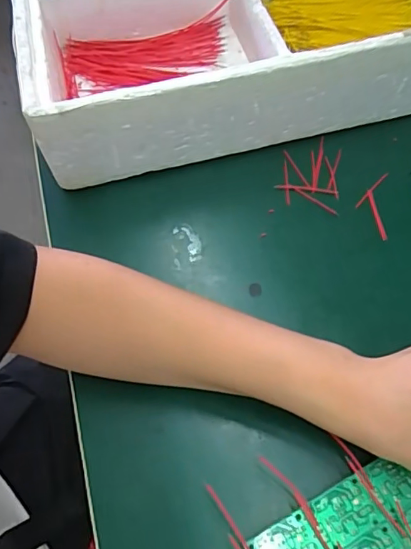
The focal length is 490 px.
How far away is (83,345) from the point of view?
0.281 m

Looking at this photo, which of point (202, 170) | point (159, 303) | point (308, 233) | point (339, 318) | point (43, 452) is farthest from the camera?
point (43, 452)

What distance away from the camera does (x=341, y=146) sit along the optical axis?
40.0cm

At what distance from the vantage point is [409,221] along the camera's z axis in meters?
0.358

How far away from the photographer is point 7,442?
465 mm

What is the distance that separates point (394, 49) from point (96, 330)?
0.286 metres

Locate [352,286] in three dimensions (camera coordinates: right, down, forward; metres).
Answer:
(0.101, 0.007, 0.333)

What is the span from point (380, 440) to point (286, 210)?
0.609 ft

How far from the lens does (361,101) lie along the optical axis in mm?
382

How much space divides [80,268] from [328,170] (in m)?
0.211

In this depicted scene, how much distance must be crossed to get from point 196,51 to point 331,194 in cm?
18.9

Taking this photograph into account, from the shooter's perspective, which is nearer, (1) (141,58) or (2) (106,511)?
(2) (106,511)

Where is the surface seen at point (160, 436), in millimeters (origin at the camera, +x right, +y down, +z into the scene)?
(-26, 94, 291)

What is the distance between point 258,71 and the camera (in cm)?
33.9

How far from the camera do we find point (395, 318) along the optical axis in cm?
32.0

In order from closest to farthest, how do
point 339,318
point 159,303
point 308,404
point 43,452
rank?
point 308,404, point 159,303, point 339,318, point 43,452

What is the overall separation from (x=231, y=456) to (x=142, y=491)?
5.3 cm

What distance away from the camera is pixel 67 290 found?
27.7cm

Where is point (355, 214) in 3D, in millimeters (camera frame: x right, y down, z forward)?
(113, -46, 363)

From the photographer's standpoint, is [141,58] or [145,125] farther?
[141,58]

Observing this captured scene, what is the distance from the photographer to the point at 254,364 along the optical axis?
0.258 m

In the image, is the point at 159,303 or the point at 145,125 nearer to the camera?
the point at 159,303

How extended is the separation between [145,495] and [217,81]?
26.6cm
